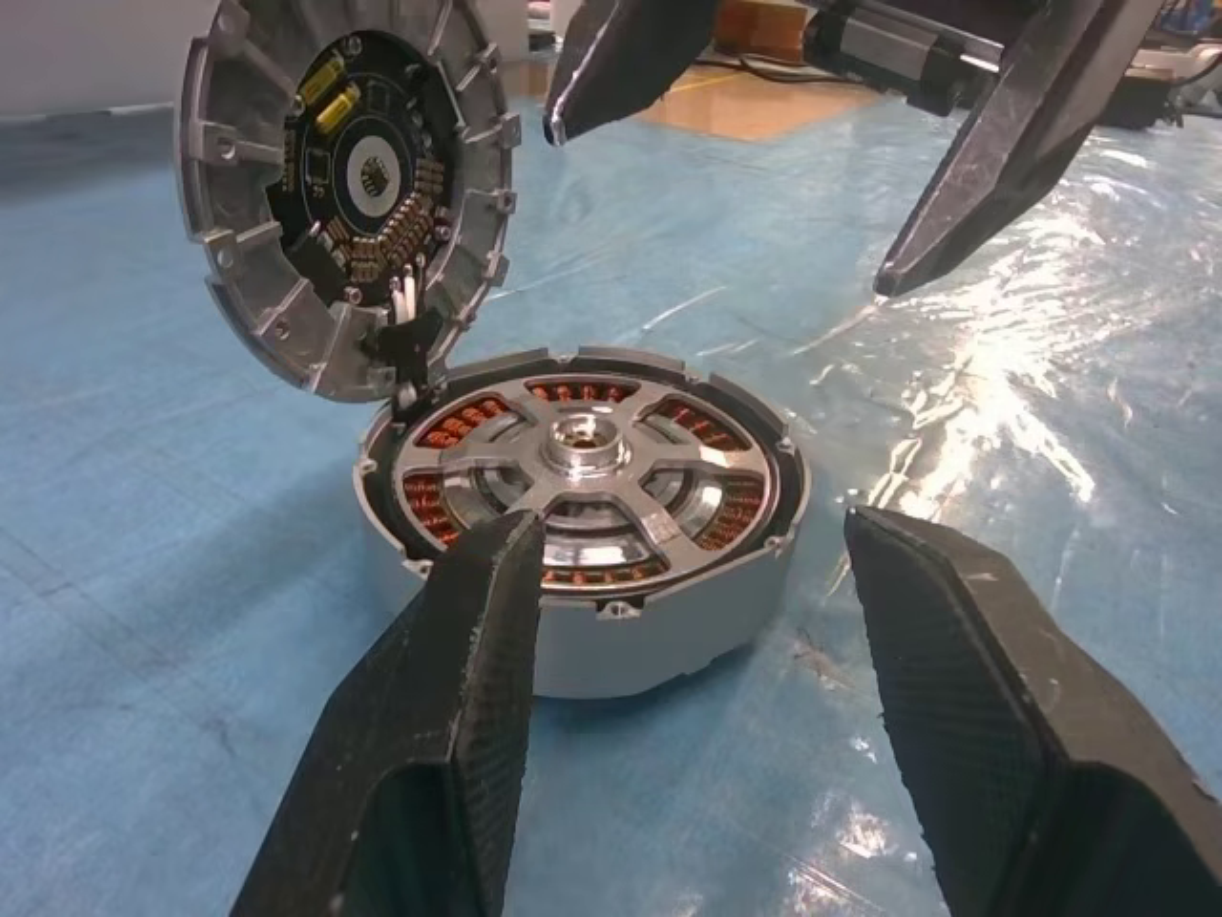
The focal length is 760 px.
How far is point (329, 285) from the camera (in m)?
0.146
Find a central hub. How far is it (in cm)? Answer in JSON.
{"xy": [583, 444], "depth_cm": 16.1}
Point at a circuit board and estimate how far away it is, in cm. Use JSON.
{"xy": [358, 199], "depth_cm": 15.0}
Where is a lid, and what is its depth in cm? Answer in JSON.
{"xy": [346, 138], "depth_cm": 14.3}
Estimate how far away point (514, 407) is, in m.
0.173
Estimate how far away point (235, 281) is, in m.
0.120
